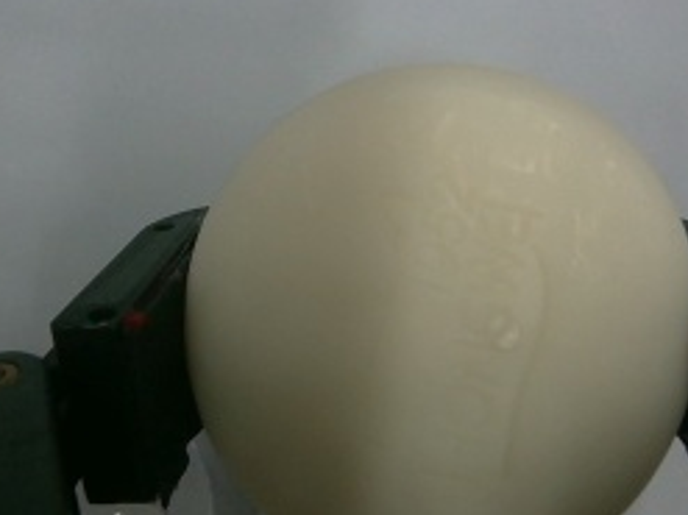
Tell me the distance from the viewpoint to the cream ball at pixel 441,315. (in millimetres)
Looks like 66 millimetres.
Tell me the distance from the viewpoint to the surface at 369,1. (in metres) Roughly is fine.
About 0.11 metres.
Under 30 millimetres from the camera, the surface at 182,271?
no
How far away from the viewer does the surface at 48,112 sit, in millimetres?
Somewhere near 112 millimetres.
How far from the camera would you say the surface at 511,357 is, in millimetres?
About 66 millimetres from the camera.
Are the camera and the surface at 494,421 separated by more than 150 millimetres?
no
